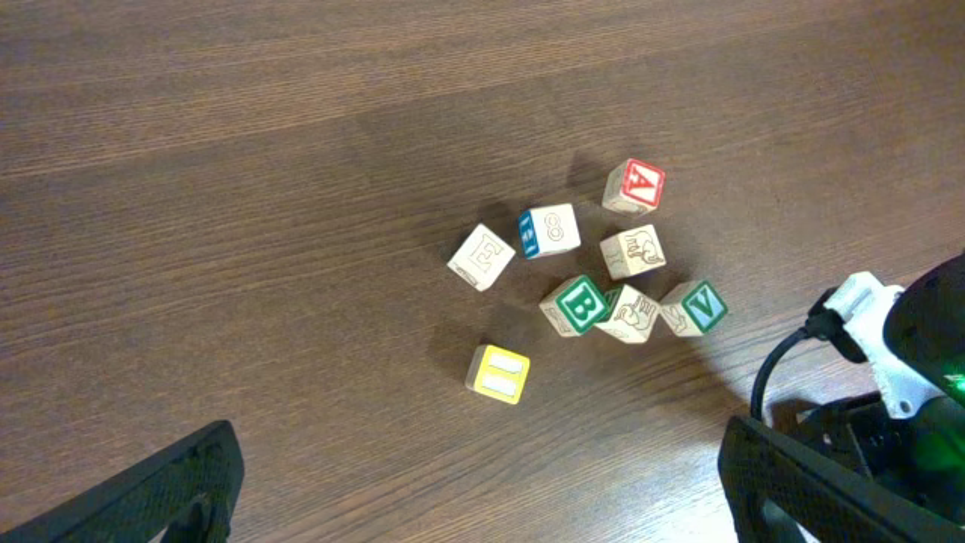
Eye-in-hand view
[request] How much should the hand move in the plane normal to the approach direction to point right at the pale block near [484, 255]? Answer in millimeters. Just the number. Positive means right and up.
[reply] (1, -58)
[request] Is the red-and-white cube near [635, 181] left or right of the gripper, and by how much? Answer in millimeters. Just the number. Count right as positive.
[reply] 109
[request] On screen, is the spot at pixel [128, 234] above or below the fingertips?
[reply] Above.
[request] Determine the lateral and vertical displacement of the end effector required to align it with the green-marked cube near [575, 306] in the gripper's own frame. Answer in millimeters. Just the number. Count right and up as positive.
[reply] (61, -91)
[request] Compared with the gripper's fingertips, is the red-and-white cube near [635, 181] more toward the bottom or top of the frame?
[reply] Top.
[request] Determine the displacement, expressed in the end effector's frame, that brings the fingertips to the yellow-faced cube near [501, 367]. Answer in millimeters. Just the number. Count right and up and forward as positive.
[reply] (11, -116, 179)
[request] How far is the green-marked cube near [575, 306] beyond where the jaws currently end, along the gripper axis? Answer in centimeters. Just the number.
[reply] 21.1
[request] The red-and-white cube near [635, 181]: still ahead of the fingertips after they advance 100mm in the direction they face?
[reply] Yes.
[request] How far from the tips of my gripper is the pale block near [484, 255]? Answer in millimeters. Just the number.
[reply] 227
